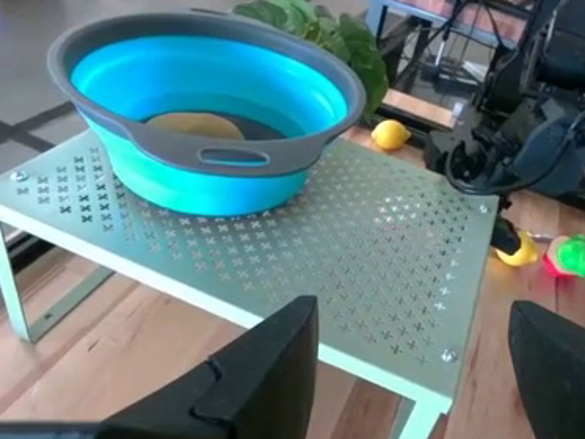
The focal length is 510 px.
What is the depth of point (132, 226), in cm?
32.0
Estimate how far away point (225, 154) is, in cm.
26.6
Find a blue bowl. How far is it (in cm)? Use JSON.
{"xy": [141, 66], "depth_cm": 38.2}
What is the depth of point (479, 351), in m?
0.515
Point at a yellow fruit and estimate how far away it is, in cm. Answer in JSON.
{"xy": [389, 135], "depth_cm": 75.7}
